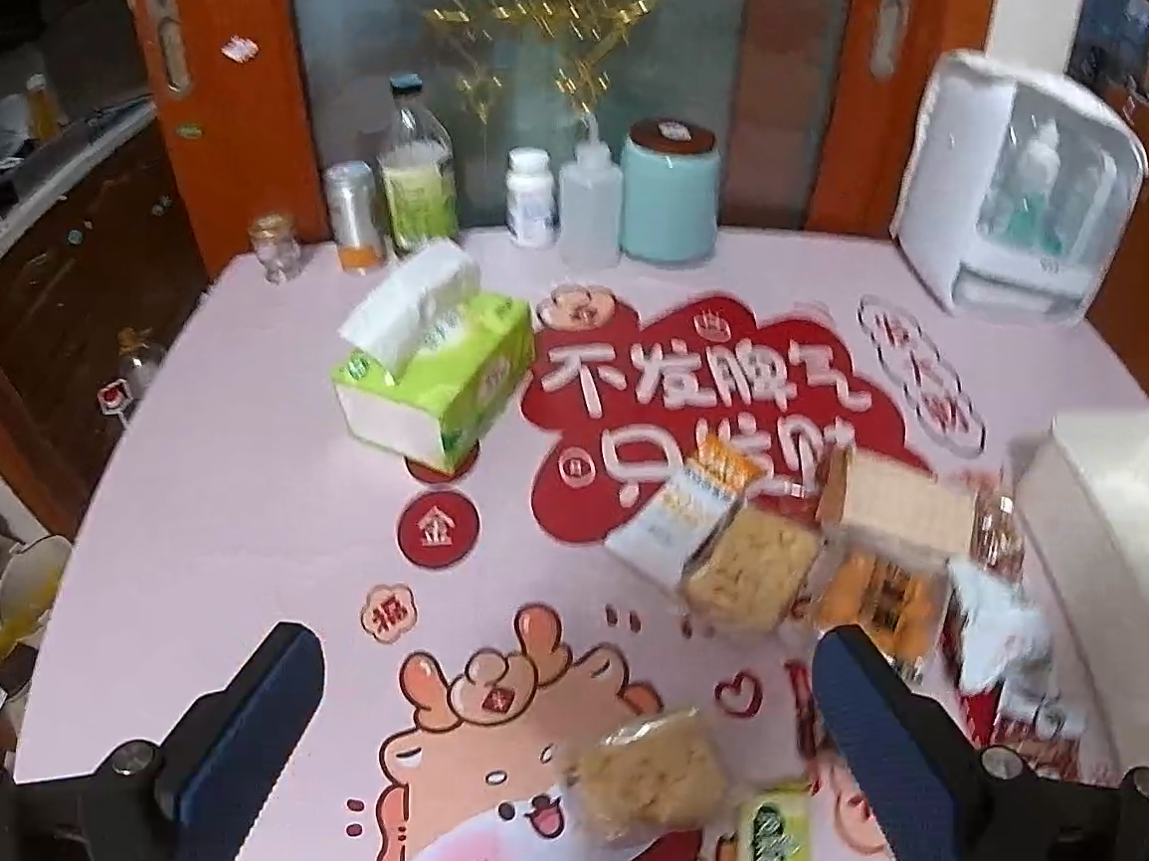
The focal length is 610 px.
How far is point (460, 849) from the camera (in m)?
0.267
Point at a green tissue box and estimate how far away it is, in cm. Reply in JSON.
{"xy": [474, 358], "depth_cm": 41.3}
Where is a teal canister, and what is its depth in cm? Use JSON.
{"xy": [667, 160], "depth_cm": 53.2}
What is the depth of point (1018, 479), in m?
0.430
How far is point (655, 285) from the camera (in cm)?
59.4
